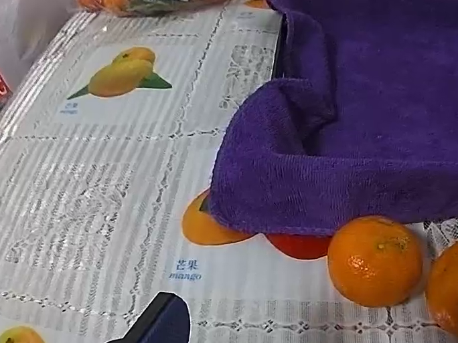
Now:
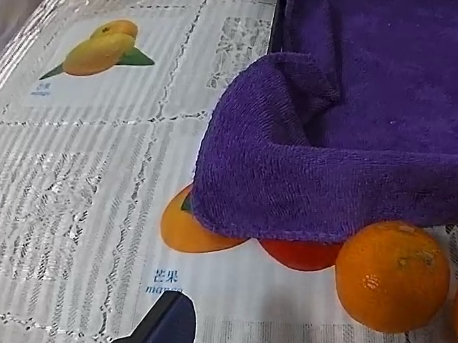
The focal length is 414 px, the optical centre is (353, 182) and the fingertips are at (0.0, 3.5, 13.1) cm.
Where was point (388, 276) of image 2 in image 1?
[368, 258]
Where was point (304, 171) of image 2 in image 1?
[302, 176]
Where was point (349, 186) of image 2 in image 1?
[339, 187]
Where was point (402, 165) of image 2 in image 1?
[381, 169]
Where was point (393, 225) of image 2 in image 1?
[374, 218]
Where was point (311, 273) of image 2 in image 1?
[309, 261]
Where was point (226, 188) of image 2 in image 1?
[238, 192]
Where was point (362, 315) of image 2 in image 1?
[349, 293]
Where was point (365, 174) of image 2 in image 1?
[351, 178]
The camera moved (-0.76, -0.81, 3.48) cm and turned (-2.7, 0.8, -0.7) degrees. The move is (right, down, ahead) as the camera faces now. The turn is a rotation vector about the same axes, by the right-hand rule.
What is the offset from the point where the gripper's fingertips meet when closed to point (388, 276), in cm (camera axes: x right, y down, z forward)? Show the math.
Match in image 1: (368, 258)
Lens distortion: small
Without the rotation = (368, 258) rotated by (2.7, -0.8, 0.7) degrees = (361, 238)
Disparity in y = 238 - 276 = -38 px
Pixels from centre = 238 - 182 = 56 px
Depth = (focal length · move down - pixels from centre · move ahead) / disparity = (414 · (-0.81) - 56 · 3.48) / (-38) = (-335.34 - 194.88) / (-38) = -530.22 / (-38) = 14.0 cm
Right of the camera = (x - centre x) · depth / focal length = (388 - 353) · 14.0 / 414 = 1.2 cm
Down from the camera = (y - centre y) · depth / focal length = (276 - 182) · 14.0 / 414 = 3.2 cm
Offset = (right, down, depth) - fingertips = (1.2, 3.2, 14.0) - (0.0, 3.5, 13.1) = (1.2, -0.3, 0.9) cm
If I closed now, would that point be between the fingertips? maybe
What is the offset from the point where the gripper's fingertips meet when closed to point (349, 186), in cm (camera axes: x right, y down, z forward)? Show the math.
Match in image 1: (339, 187)
Lens distortion: small
Without the rotation = (339, 187) rotated by (2.7, -0.8, 0.7) degrees = (333, 167)
Disparity in y = 167 - 186 = -19 px
Pixels from centre = 167 - 182 = -15 px
Depth = (focal length · move down - pixels from centre · move ahead) / disparity = (414 · (-0.81) - (-15) · 3.48) / (-19) = (-335.34 - (-52.2)) / (-19) = -283.14 / (-19) = 14.9 cm
Right of the camera = (x - centre x) · depth / focal length = (349 - 353) · 14.9 / 414 = -0.1 cm
Down from the camera = (y - centre y) · depth / focal length = (186 - 182) · 14.9 / 414 = 0.1 cm
Offset = (right, down, depth) - fingertips = (-0.1, 0.1, 14.9) - (0.0, 3.5, 13.1) = (-0.1, -3.4, 1.8) cm
If I closed now, would that point be between the fingertips? no
